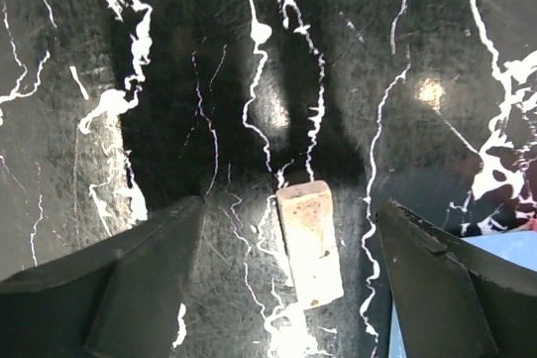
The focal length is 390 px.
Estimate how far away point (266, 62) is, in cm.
14.0
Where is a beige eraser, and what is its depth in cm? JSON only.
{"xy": [305, 205], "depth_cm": 15.0}
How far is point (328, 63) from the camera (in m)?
0.145
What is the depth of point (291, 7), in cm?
13.5
